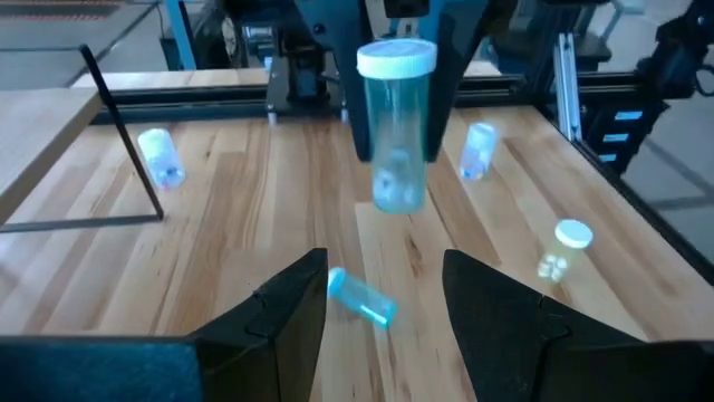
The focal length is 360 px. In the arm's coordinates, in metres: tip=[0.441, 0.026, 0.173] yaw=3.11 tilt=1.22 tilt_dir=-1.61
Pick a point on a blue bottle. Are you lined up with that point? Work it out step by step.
Blue bottle: at (395, 126)
Going straight down, the gripper lands: below the picture
Offset right in the picture ≈ 0.004 m
Offset up in the picture ≈ 0.057 m
Picture right, in the arm's axes = (cos(yaw), sin(yaw)) = (cos(3.11), sin(3.11)) = (-1.000, 0.032)
Picture up, in the arm's axes = (-sin(yaw), cos(yaw)) = (-0.032, -1.000)
Move = offset right * picture right + offset up * picture up = 0.004 * (-1.000, 0.032) + 0.057 * (-0.032, -1.000) = (-0.006, -0.057) m
Goal = tip + move = (0.441, 0.026) + (-0.006, -0.057) = (0.435, -0.031) m
Distance to move = sqrt((-0.006)^2 + (-0.057)^2) = 0.057 m
Lined up (within 0.02 m)? 0.057 >= 0.02, so no
